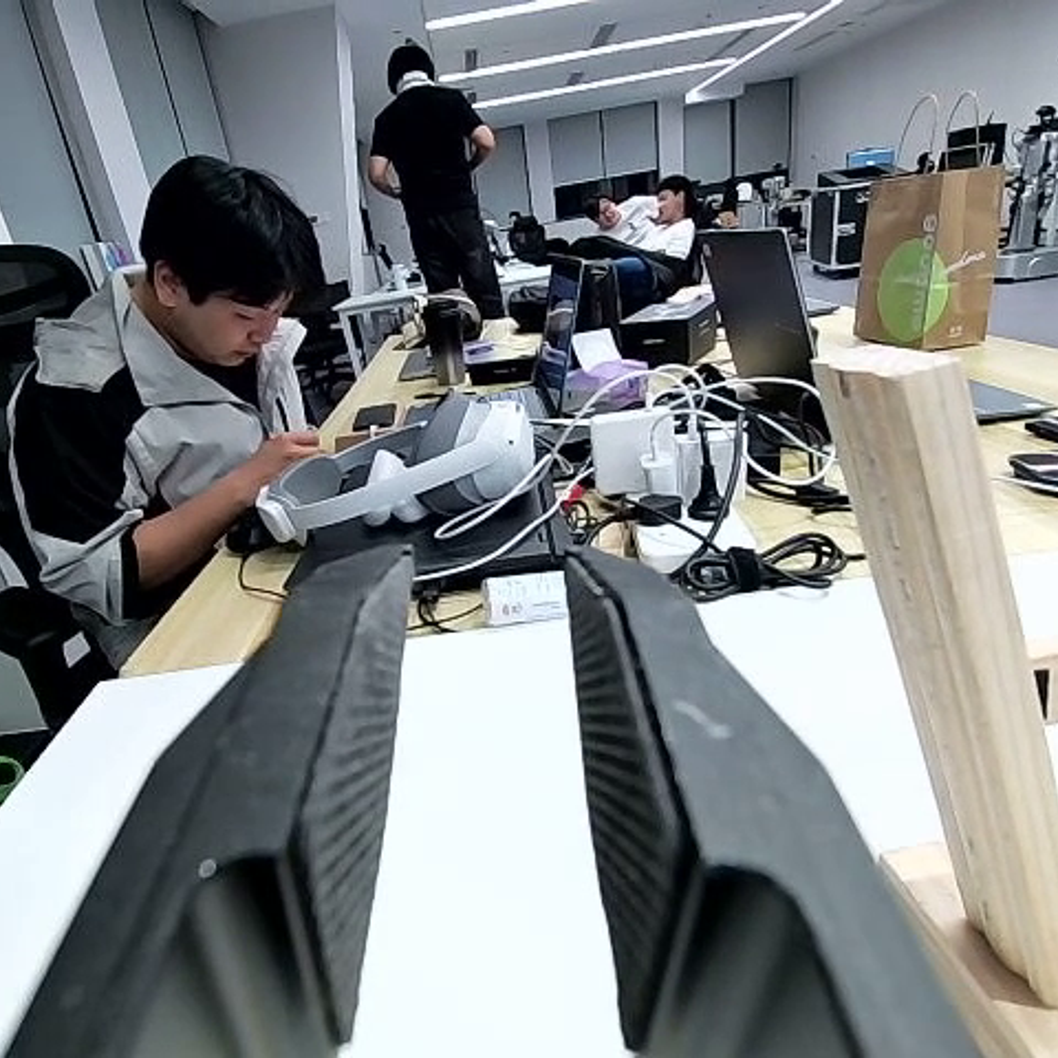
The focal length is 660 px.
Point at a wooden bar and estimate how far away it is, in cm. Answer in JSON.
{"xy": [898, 402], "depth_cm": 15.8}
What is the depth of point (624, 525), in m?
0.64
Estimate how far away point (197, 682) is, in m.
0.50
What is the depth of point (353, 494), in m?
0.63
